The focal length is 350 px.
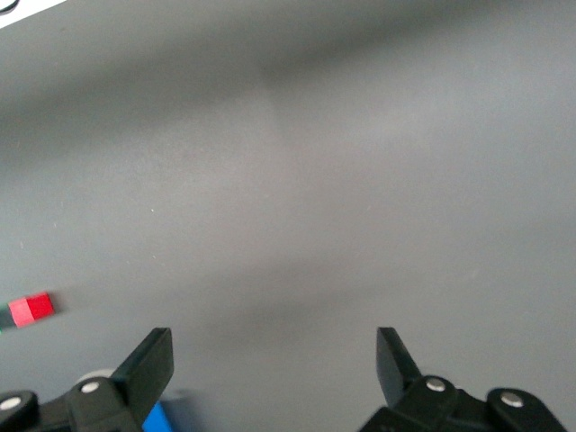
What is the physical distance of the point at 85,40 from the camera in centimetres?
48.3

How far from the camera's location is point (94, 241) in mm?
528

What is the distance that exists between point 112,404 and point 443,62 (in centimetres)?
47.6

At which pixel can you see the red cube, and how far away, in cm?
[31, 307], 54.4 cm

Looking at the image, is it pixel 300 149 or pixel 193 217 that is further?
pixel 193 217

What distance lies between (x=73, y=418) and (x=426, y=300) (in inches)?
17.98

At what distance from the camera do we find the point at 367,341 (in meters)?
0.494

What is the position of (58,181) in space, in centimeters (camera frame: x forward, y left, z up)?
(52.2, 35.1, 5.5)

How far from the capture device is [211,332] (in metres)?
0.524

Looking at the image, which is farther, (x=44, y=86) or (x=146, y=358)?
(x=44, y=86)

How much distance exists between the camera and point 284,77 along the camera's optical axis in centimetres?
45.6

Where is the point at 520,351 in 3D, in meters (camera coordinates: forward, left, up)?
(0.467, -0.312, -0.182)

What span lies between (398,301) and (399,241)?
84 millimetres

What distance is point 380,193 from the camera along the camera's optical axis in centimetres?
46.2

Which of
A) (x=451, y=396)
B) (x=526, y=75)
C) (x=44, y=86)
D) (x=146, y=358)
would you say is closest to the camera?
(x=451, y=396)

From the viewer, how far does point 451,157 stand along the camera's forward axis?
1.455 feet

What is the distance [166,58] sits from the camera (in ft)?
1.549

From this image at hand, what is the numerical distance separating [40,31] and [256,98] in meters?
0.325
